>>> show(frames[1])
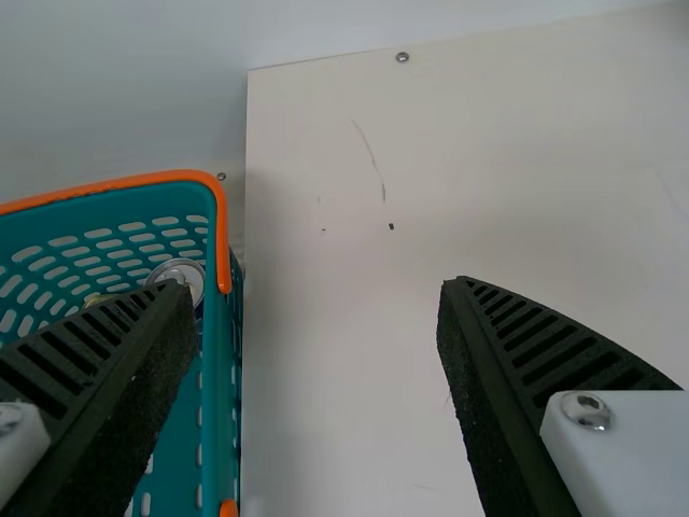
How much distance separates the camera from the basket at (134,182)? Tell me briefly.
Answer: About 0.356 m from the camera.
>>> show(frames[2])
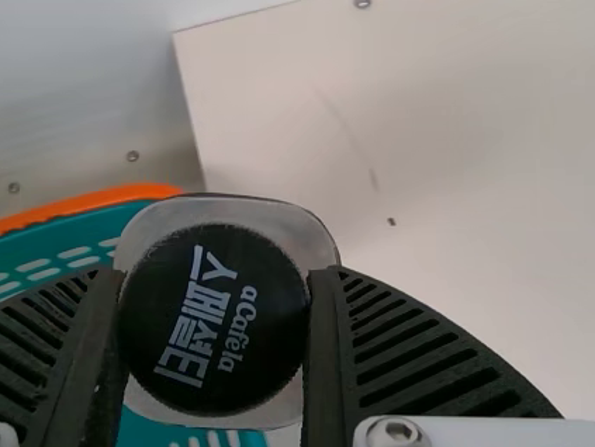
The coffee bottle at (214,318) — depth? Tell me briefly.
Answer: I'd estimate 0.108 m.
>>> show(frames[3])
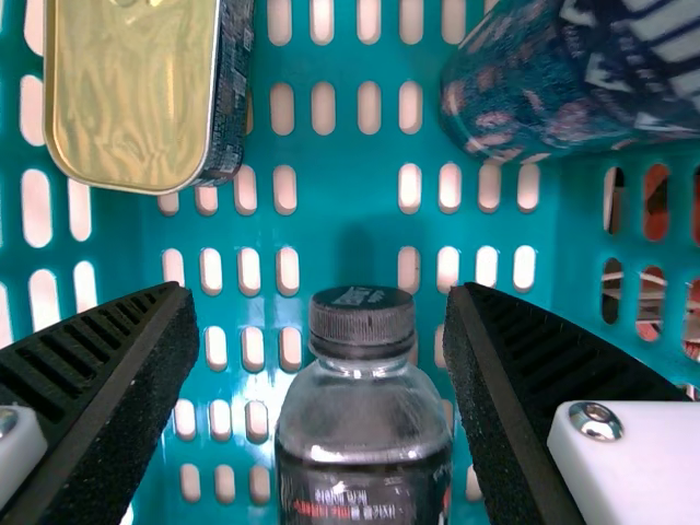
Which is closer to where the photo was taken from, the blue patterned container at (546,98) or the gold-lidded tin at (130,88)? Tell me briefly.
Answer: It looks like the blue patterned container is nearer.
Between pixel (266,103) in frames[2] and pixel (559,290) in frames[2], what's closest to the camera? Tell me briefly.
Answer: Pixel (559,290) in frames[2], it seems.
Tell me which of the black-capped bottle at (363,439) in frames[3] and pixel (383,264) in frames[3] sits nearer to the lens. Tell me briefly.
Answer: The black-capped bottle at (363,439) in frames[3] is nearer the lens.
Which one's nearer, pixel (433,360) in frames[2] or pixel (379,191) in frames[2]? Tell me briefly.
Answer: Closer: pixel (433,360) in frames[2]
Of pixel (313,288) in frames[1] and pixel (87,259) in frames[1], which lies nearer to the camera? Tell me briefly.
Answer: Pixel (313,288) in frames[1] is closest.
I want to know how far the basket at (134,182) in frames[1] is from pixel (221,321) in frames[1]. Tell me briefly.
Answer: Around 0.166 m, point to point.
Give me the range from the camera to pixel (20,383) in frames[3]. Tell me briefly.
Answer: The depth is 0.077 m.
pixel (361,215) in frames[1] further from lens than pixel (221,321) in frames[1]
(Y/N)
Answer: Y
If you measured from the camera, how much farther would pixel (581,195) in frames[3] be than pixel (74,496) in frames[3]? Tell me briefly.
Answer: Depth difference is 0.114 m.
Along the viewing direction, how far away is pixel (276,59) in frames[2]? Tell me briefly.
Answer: Maybe 0.467 m.
